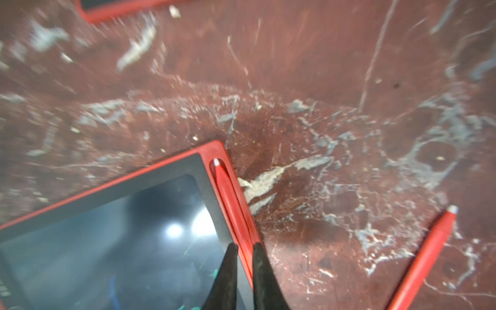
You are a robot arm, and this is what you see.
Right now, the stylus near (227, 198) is 3.0 cm from the gripper tips.
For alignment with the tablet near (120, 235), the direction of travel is left.
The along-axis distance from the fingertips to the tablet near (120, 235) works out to 2.2 cm.
